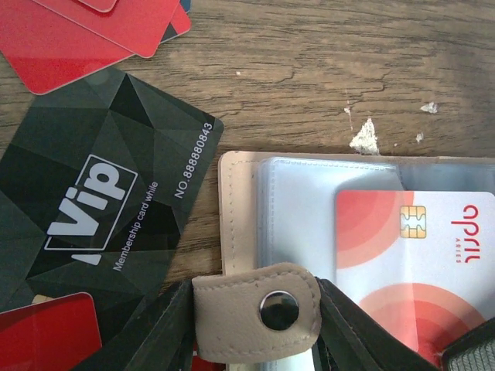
How far from the camera would you say the red VIP card at pixel (50,335) is?
A) 4 centimeters B) 18 centimeters C) 8 centimeters

C)

Does the red VIP card at pixel (50,335) lie left or right of the jaws?
A) left B) right

A)

Starting from the current fingertip position, how should the arm move in the gripper frame to reach the black plastic VIP card at pixel (107,158)?
A) right: 4 centimeters, then down: 4 centimeters, then forward: 1 centimeter B) left: 4 centimeters, then up: 4 centimeters, then forward: 1 centimeter C) right: 4 centimeters, then up: 4 centimeters, then forward: 1 centimeter D) left: 4 centimeters, then down: 4 centimeters, then forward: 1 centimeter

B)

